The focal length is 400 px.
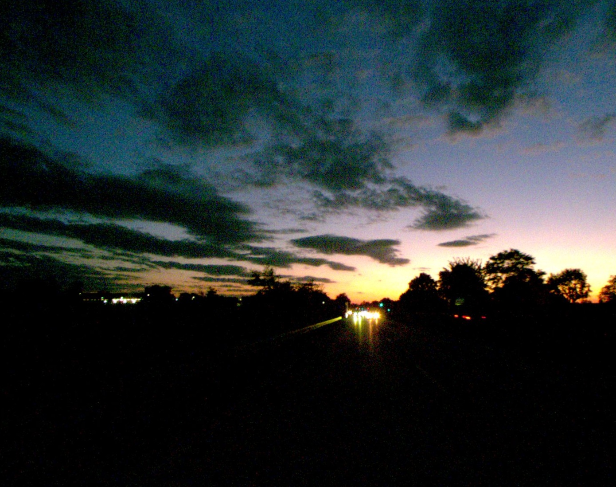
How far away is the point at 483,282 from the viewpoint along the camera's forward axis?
236ft

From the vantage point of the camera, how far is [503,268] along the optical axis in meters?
53.1

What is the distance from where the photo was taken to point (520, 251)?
53612mm

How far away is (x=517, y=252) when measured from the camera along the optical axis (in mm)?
54406

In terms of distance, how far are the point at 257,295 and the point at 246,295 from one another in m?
5.14

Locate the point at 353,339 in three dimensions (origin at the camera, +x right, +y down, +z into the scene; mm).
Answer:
(2595, 5496, 22715)

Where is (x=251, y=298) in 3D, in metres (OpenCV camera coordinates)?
(-10.85, 10.53, 78.28)

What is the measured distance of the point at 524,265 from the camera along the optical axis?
52837 mm

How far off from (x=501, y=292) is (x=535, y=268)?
6547 millimetres

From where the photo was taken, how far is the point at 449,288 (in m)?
74.1

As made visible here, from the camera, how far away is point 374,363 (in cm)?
1212

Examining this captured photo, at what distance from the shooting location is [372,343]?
19.4 metres

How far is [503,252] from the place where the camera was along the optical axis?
5787cm

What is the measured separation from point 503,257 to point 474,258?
1769 centimetres

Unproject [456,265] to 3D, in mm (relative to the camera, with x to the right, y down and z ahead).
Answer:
(27633, 3957, 73372)
